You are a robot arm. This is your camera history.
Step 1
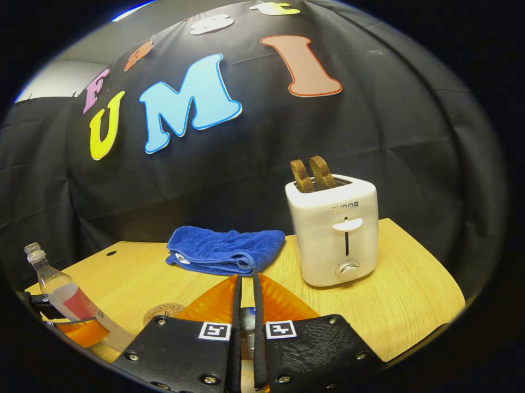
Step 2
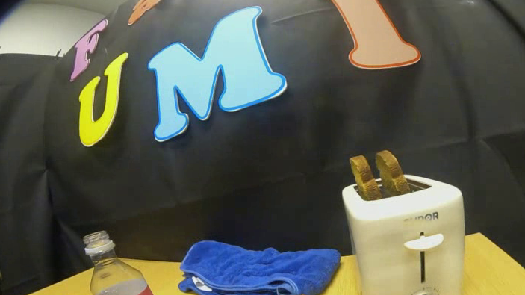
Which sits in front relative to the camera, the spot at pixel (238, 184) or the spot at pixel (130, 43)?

spot at pixel (238, 184)

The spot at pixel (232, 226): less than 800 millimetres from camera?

Yes

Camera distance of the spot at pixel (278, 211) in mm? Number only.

458

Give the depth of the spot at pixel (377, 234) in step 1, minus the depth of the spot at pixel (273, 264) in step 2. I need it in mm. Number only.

-185

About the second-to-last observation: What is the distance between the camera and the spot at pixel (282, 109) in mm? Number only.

393

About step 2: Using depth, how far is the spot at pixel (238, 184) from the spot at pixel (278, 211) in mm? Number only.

105

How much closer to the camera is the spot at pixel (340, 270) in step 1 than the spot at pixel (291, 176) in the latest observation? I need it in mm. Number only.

249

